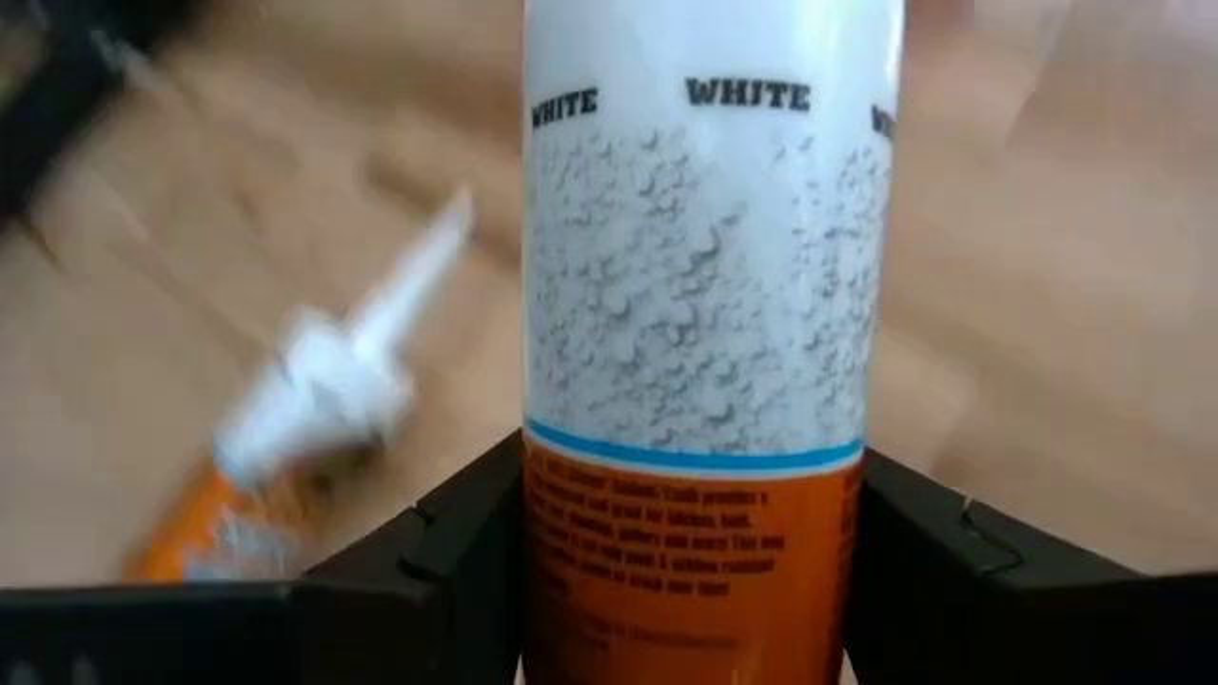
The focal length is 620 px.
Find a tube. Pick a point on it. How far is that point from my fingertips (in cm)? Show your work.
Where the fingertips would meet: pixel (679, 448), depth ≈ 10.9 cm
Tube: pixel (712, 103), depth ≈ 6.4 cm
Forward = object depth − fingertip depth = 6.4 − 10.9 = -4.5 cm
Right of the fingertips ≈ -0.1 cm
Down from the fingertips ≈ -4.3 cm
Straight-line distance = √(forward² + right² + down²) = √((-4.5)² + (-0.1)² + (-4.3)²) = 6.2 cm
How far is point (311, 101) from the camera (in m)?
0.356
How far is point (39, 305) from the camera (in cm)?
37.3
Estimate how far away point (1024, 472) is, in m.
0.187
